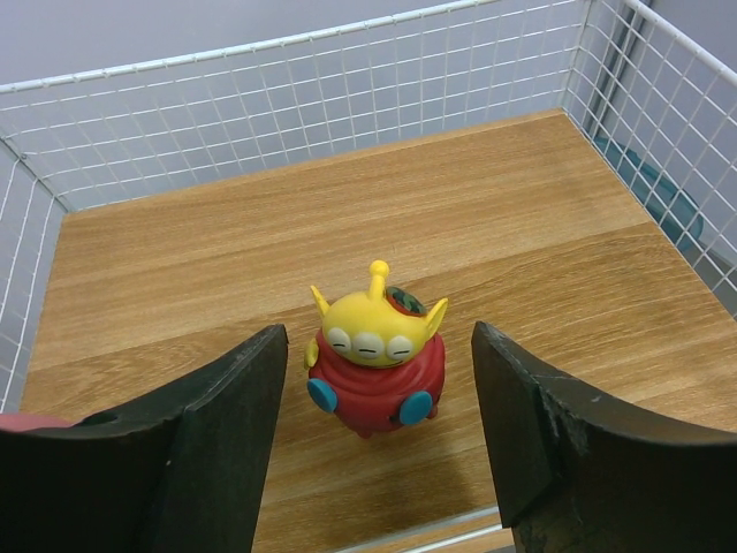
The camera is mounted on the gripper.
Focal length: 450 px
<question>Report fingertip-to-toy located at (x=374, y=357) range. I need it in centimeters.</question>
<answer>3.4 centimeters.</answer>
